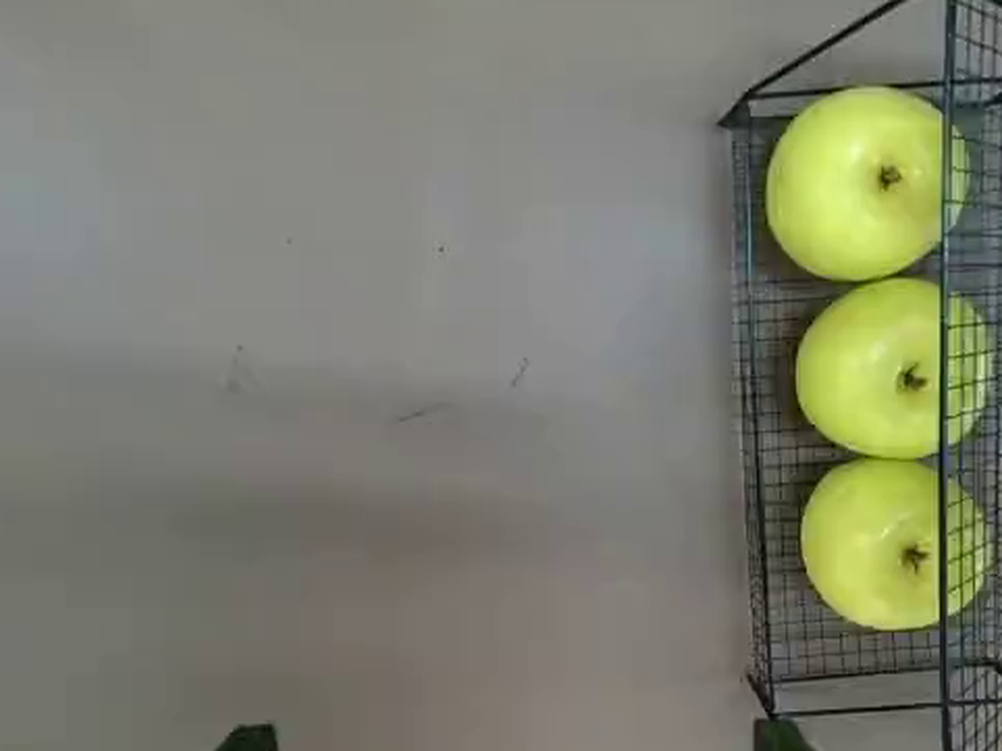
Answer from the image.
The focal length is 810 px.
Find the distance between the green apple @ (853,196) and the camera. 44.3 centimeters
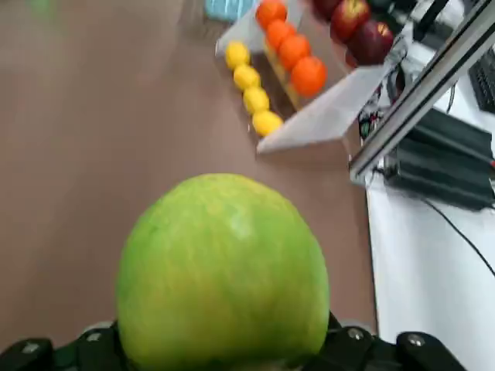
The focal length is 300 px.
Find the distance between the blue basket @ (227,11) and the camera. 86.8 centimeters
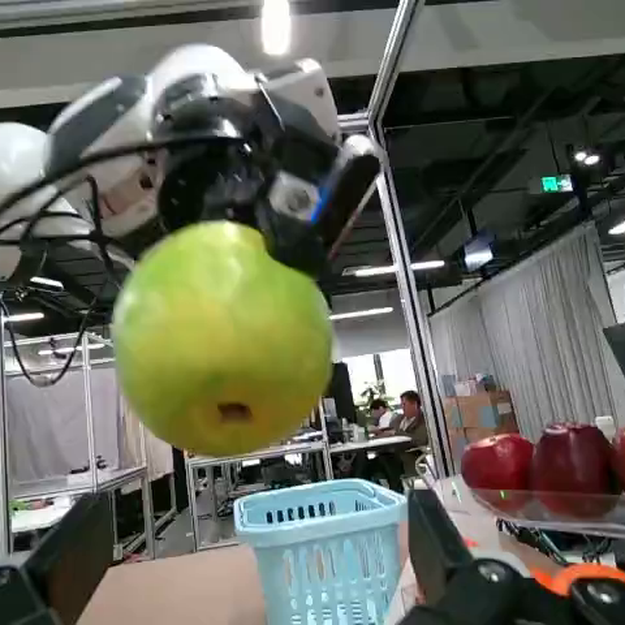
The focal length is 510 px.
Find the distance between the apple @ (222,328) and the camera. 20.4 centimeters
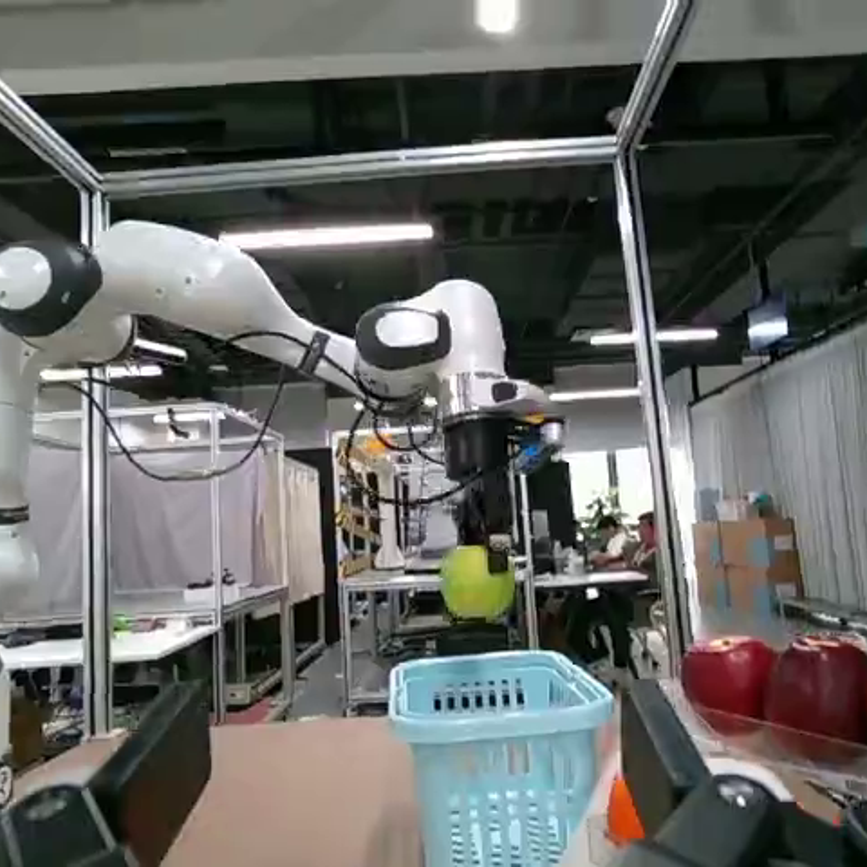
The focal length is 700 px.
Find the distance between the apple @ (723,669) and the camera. 53.9 centimeters
